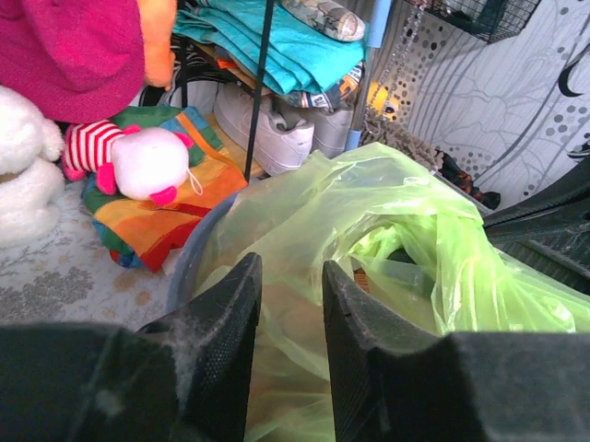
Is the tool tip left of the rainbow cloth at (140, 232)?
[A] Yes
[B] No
[B]
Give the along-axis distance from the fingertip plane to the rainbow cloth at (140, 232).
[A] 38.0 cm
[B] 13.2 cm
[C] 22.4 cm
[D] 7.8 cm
[C]
